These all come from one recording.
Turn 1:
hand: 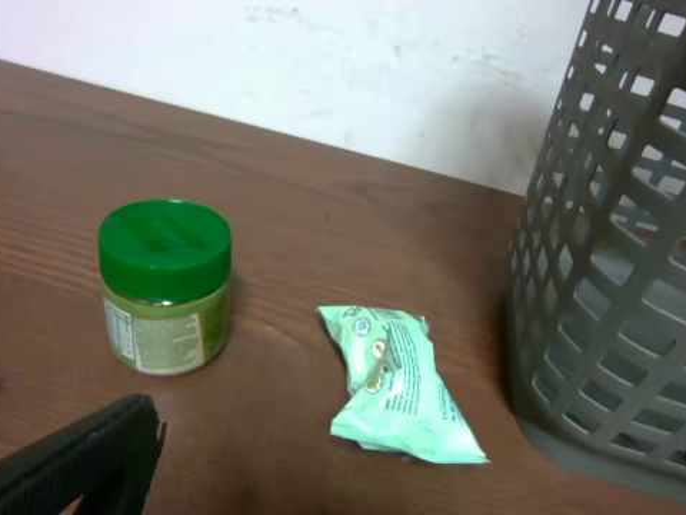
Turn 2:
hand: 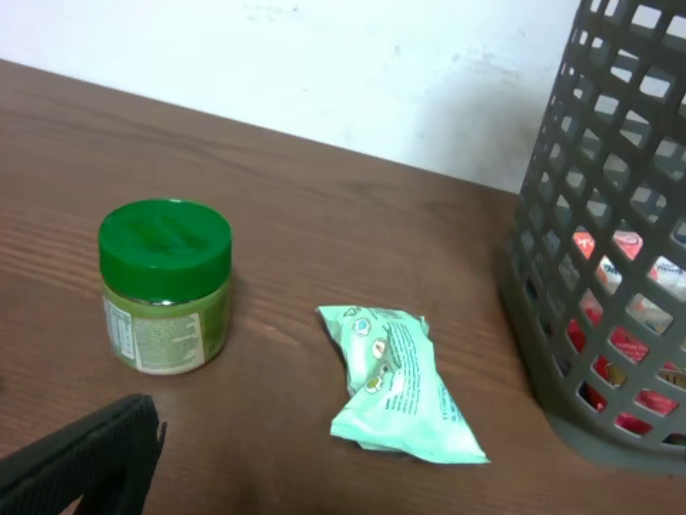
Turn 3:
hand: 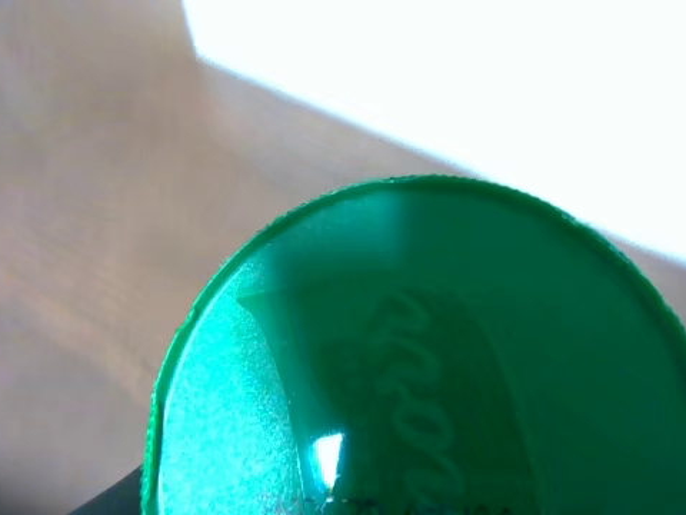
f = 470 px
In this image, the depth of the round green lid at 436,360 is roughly 5.5 centimetres.
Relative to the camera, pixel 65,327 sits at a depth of 37.3 centimetres.
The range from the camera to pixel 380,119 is 51.5 centimetres.
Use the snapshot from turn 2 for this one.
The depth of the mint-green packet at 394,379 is 24.5 centimetres.
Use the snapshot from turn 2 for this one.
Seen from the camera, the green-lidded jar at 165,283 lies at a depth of 23.7 centimetres.
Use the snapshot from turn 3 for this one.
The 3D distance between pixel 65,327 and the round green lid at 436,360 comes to 39.1 centimetres.
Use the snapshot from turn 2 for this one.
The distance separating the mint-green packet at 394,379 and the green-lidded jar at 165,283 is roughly 12.7 centimetres.
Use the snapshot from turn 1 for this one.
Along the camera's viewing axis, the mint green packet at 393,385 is 24.4 centimetres out.
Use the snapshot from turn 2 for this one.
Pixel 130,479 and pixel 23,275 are 29.3 centimetres apart.
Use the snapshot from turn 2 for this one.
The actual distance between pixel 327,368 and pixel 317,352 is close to 1.4 centimetres.
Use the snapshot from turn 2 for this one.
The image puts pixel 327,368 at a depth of 30.6 centimetres.
